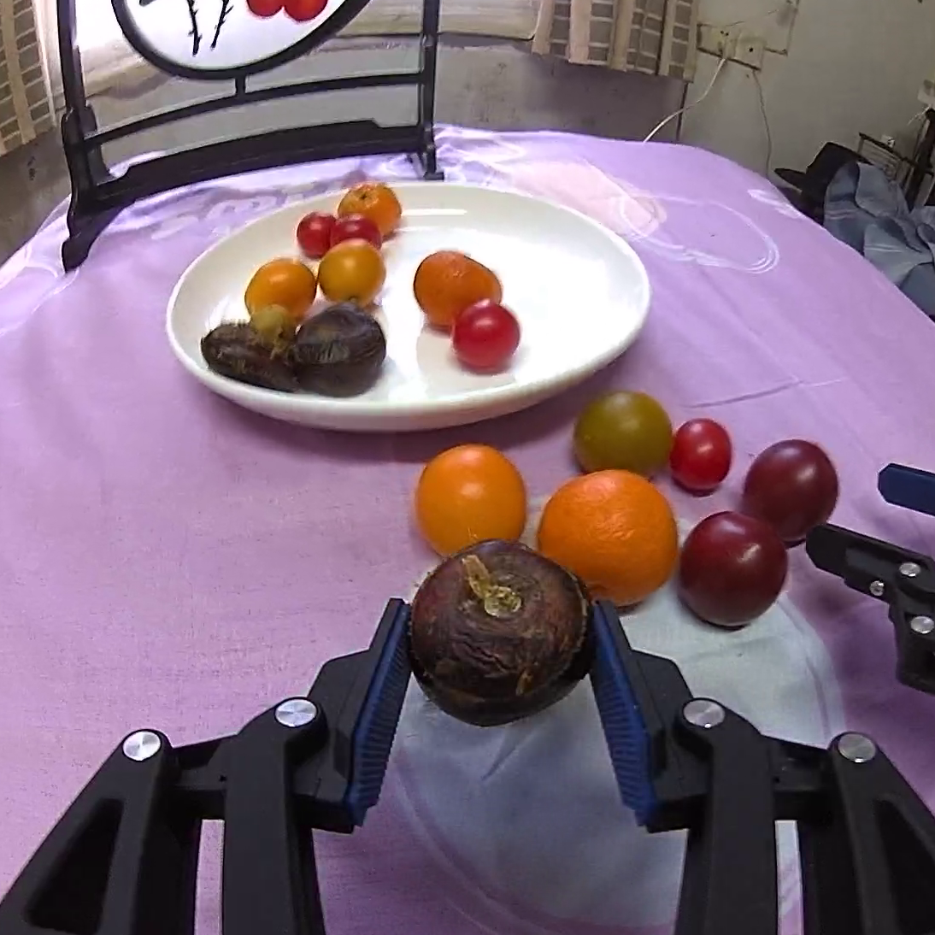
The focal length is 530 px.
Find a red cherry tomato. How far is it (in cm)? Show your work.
Pixel: (484, 329)
Edge pixels: (460, 361), (509, 311)
Apparent span = sqrt((509 - 460)^2 + (361 - 311)^2) = 70 px
True span: about 3.1 cm
Distance = focal length * true span / apparent span = 530 * 3.1 / 70 = 23.5 cm
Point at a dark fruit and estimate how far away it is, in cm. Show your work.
Pixel: (497, 622)
Edge pixels: (410, 632), (585, 632)
Apparent span = 585 - 410 = 175 px
True span: about 3.7 cm
Distance = focal length * true span / apparent span = 530 * 3.7 / 175 = 11.2 cm
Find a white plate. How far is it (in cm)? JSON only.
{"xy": [573, 283], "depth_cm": 29.3}
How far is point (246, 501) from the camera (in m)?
0.19
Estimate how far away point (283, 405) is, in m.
0.17
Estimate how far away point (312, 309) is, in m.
0.26
